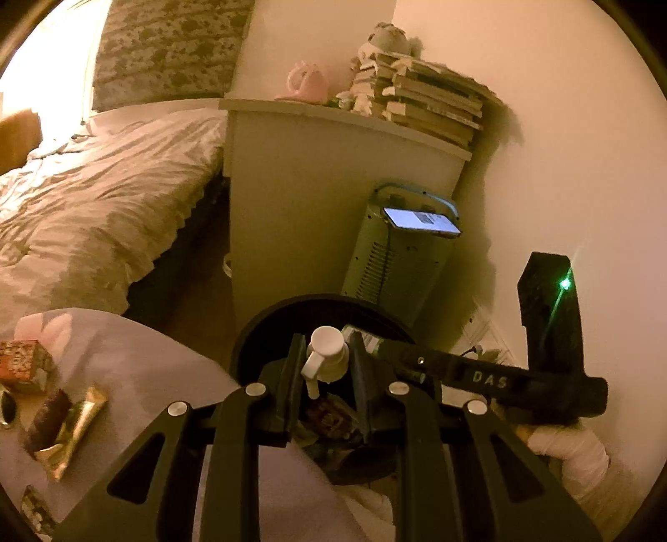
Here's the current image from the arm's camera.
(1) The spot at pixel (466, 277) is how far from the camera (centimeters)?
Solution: approx. 60.1 centimeters
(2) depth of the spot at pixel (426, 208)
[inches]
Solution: approx. 22.1 inches
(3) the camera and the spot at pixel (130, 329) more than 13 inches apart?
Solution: no
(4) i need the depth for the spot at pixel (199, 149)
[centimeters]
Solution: approx. 96.7 centimeters
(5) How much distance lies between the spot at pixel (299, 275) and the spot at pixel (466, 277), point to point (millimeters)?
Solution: approx. 457 millimeters
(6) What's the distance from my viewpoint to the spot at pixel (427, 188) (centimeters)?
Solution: approx. 59.3 centimeters
